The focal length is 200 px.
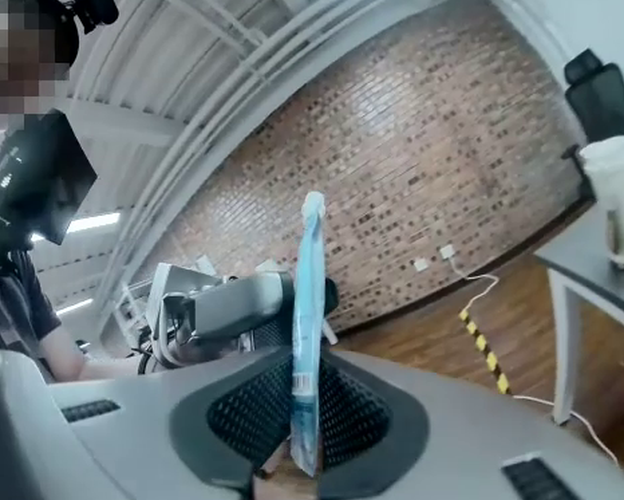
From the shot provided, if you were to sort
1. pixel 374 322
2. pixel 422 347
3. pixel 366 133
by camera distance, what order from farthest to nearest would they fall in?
1. pixel 374 322
2. pixel 366 133
3. pixel 422 347

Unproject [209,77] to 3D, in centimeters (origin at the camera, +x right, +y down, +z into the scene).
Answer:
(-98.8, -167.2, 144.9)

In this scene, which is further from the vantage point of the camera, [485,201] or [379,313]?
[379,313]

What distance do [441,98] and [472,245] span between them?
1.25m

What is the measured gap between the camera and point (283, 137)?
5.744 ft

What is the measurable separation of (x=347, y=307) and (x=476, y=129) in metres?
1.94

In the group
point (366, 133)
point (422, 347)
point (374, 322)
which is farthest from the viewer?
point (374, 322)

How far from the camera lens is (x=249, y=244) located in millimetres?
2115

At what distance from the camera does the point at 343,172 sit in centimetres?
165.6

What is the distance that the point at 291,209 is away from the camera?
6.181 ft

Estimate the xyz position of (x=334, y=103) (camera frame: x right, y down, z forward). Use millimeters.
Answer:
(201, -1286, 1534)

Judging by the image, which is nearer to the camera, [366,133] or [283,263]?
[366,133]

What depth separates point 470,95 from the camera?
1153 mm

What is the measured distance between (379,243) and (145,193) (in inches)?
101.99

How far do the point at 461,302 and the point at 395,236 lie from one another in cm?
76.0

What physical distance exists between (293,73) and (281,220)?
1.46m

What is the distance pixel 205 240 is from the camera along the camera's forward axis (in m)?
2.33

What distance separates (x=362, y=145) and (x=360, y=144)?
0.053ft

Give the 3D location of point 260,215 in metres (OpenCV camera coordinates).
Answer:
(-0.528, -0.356, 2.004)

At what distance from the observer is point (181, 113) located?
1.65m

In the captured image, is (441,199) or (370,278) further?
(370,278)

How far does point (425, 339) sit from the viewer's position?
129.2 cm

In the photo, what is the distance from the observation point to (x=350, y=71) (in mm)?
1415
